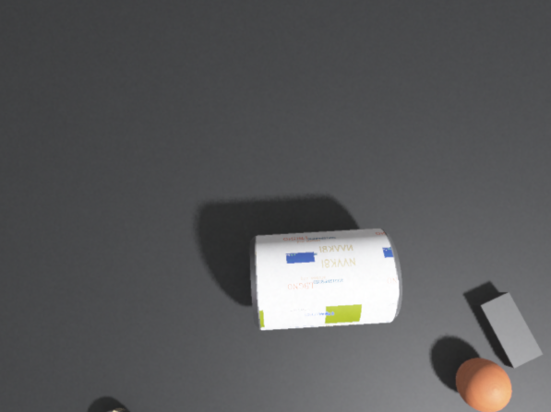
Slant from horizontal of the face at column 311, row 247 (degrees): 38
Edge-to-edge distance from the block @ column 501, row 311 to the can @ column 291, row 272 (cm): 8
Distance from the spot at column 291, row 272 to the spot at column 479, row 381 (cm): 17
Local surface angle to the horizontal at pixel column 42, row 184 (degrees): 0
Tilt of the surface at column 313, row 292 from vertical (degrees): 73
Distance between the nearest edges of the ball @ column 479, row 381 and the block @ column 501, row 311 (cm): 1
